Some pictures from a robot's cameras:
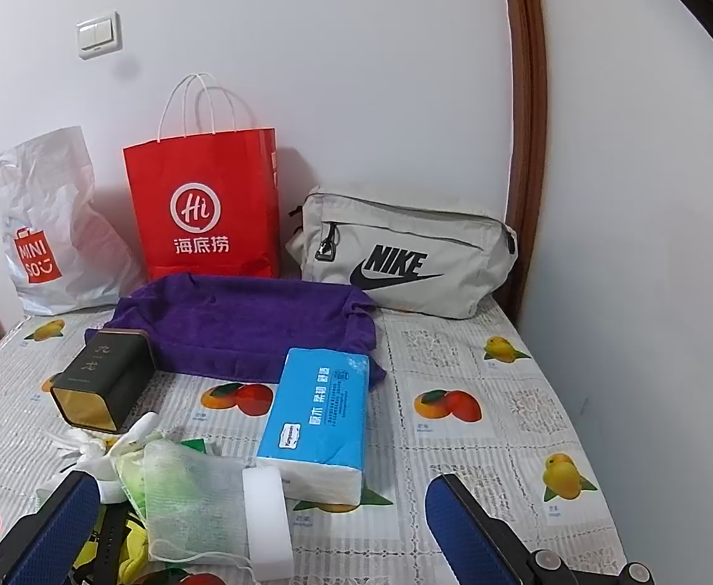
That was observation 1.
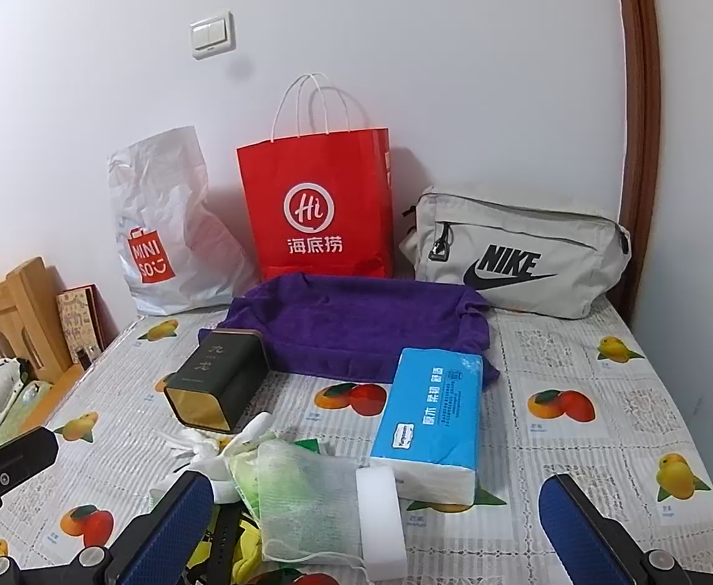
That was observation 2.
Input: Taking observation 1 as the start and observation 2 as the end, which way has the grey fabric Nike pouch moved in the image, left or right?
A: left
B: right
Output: B
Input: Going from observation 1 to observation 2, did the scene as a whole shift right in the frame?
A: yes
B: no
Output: A
